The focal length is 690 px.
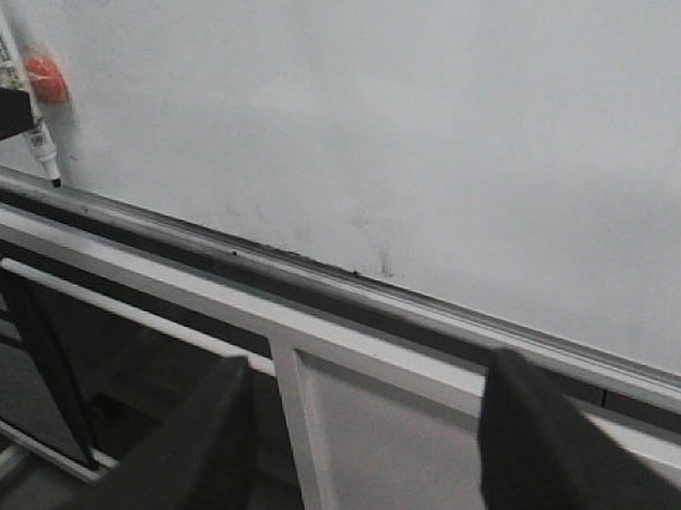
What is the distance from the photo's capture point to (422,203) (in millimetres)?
309

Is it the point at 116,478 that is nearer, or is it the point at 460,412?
the point at 116,478

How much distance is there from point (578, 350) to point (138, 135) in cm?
26.0

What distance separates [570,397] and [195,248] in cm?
23.0

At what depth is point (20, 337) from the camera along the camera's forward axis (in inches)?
25.72

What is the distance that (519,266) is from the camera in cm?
30.1

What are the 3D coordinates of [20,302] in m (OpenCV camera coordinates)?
(-0.279, 0.040, 0.628)

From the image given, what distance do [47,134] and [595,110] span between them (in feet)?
1.063

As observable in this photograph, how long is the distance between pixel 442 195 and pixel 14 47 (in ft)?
0.845

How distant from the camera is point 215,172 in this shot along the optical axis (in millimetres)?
376

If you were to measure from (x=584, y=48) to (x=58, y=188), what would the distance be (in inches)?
14.41

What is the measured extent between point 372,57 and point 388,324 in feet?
0.497

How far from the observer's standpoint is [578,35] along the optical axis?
228 millimetres

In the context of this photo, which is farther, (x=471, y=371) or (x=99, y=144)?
(x=99, y=144)

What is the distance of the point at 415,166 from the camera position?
0.982ft

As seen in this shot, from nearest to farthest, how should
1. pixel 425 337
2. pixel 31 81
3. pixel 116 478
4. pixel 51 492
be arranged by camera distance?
pixel 116 478 → pixel 425 337 → pixel 31 81 → pixel 51 492

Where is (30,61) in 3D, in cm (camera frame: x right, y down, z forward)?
(-17.4, -10.9, 39.5)

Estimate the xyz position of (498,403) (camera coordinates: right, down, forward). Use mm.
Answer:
(24, 22, 103)

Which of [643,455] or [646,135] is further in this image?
[643,455]

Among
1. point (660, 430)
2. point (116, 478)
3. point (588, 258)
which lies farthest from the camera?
point (660, 430)

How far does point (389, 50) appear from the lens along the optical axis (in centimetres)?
27.1

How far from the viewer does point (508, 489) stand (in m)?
0.100

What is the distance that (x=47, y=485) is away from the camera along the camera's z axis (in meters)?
1.280
